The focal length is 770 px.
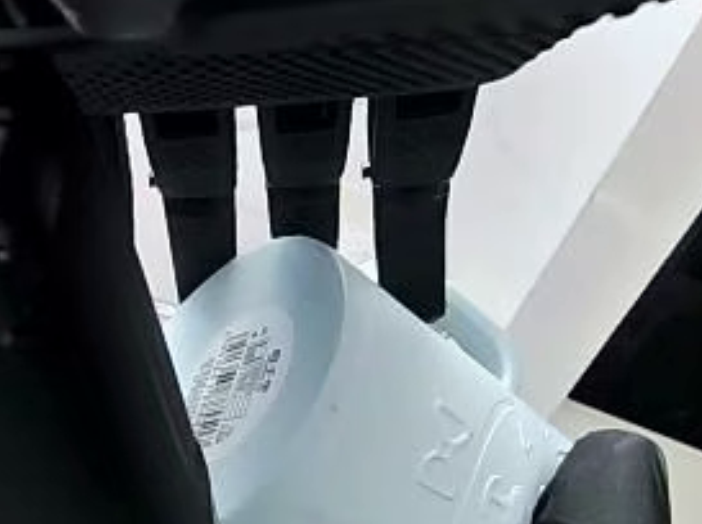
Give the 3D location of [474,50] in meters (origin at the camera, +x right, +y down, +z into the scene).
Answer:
(0.011, -0.019, 0.076)

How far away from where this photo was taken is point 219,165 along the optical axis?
0.128 meters

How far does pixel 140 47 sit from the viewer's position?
0.067m

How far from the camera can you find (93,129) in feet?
0.217

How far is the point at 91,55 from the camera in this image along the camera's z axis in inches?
2.57

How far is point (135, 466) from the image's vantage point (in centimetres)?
6.7

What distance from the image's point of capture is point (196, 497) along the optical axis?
77mm

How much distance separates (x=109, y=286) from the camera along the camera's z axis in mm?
64

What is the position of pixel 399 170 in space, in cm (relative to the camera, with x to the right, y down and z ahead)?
(0.7, -1.5, 13.2)

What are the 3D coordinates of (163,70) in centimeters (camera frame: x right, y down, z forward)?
(-1.7, -1.8, 7.1)

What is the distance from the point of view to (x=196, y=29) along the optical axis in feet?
0.182

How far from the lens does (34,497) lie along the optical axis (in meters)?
0.061

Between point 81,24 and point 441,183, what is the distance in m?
0.088

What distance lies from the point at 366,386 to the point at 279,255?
0.027m
